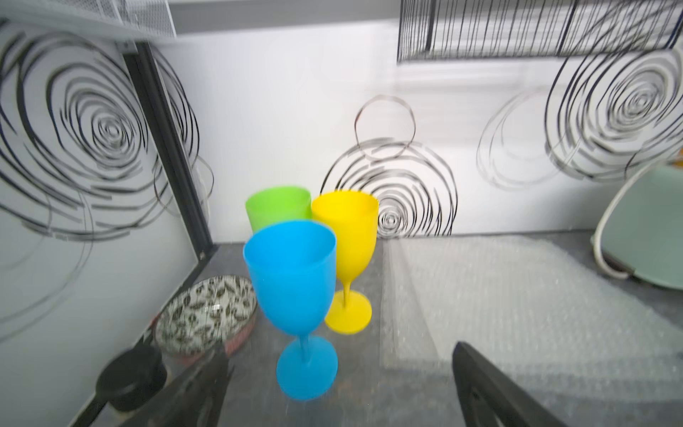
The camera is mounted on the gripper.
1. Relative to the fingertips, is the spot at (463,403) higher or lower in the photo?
lower
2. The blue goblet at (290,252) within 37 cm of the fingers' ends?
yep
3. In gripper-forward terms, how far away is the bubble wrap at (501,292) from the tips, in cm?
22.2
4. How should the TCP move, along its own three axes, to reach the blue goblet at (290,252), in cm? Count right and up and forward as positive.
[-5.3, -6.2, 15.1]
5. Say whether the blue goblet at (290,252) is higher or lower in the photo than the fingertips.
higher
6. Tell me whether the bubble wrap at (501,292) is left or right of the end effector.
right
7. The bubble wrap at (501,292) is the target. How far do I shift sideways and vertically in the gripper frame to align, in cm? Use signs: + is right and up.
[25.6, -18.2]
